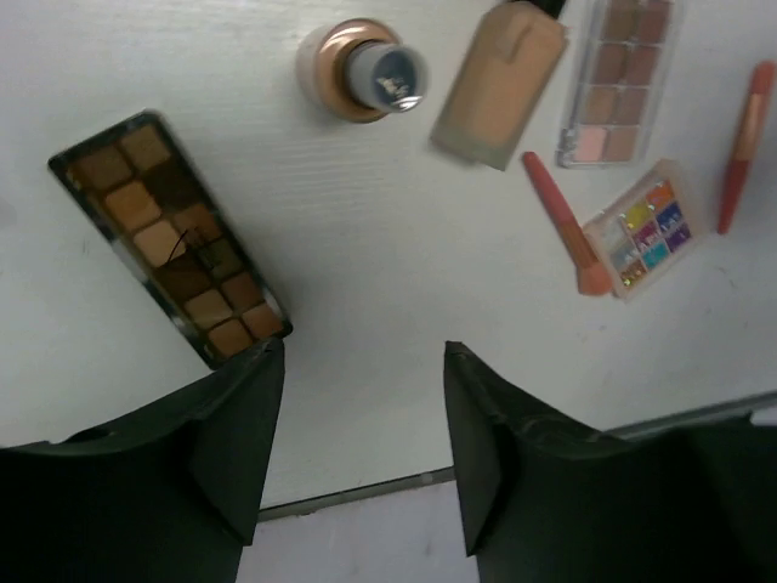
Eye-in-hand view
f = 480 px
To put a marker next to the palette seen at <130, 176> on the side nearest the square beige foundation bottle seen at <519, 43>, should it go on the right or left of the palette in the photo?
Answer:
Right.
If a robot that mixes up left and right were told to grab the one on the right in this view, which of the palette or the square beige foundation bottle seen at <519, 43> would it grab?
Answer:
The palette.
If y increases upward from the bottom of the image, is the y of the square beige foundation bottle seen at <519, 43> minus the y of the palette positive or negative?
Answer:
Positive.
